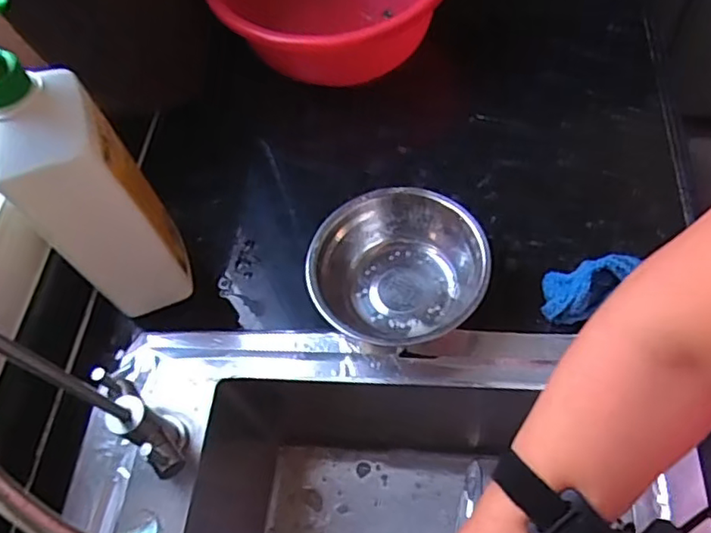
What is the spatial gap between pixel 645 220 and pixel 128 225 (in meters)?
0.47

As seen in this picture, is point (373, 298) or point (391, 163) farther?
point (391, 163)

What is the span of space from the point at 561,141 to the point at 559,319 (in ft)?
0.73

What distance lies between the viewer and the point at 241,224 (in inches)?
25.09

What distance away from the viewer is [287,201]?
64.3 centimetres

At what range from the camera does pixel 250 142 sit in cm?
70.3

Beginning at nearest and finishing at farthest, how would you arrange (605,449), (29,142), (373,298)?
1. (605,449)
2. (29,142)
3. (373,298)

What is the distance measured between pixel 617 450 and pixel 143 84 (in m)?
0.58

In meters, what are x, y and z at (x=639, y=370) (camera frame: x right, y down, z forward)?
(0.144, 0.053, 0.298)

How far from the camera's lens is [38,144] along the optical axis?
413 mm

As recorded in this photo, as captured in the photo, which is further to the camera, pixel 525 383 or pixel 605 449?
pixel 525 383

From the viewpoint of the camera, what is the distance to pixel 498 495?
0.34 meters

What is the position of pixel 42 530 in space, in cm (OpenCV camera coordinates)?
(-11.3, 9.5, 22.8)

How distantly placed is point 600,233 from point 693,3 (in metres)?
0.93

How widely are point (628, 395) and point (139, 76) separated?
57.6 centimetres

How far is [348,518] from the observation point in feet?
2.21

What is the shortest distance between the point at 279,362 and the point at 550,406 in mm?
291

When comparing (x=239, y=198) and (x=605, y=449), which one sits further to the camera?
(x=239, y=198)

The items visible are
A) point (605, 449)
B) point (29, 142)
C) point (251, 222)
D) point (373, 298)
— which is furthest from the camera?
point (251, 222)

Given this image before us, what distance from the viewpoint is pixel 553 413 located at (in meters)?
0.32

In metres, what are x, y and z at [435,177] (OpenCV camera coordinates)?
(0.085, -0.095, 0.644)

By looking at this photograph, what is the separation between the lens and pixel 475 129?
0.67 m

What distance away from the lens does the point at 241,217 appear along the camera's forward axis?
640 mm
